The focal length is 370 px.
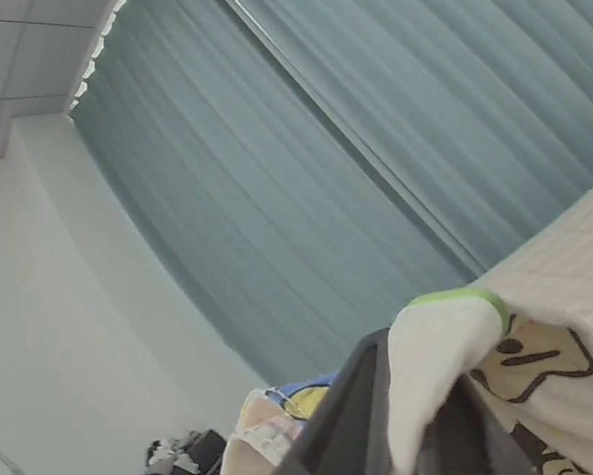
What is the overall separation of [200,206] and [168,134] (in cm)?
46.3

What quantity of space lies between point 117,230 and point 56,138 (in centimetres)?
85.0

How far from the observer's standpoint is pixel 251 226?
2053mm

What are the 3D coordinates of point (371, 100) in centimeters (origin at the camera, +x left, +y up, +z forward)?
(-30.7, 57.6, 147.4)

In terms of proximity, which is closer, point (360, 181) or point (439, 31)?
point (439, 31)

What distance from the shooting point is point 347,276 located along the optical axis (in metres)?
1.87

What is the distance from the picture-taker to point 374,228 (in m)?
1.69

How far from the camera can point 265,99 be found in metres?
1.74

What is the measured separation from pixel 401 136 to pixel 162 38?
152.9 cm

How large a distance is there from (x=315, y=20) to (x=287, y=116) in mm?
467

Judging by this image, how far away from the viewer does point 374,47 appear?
54.55 inches

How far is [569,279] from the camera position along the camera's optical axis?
0.72 meters

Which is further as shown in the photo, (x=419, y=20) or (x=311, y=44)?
(x=311, y=44)

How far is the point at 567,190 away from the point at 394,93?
2.731ft

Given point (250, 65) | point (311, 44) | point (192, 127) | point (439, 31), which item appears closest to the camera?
point (439, 31)

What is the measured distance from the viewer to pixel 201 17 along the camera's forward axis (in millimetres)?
1772

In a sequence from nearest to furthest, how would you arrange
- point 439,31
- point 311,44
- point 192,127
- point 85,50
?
1. point 439,31
2. point 311,44
3. point 192,127
4. point 85,50

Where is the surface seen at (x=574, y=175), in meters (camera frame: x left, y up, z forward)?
(-1.078, 0.196, 1.168)

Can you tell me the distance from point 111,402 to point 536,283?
7.567ft

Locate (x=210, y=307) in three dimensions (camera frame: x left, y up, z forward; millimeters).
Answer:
(554, -451, 2453)

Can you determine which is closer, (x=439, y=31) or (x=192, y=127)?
(x=439, y=31)

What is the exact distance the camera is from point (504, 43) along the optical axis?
1.12 m

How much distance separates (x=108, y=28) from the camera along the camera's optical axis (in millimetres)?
2194
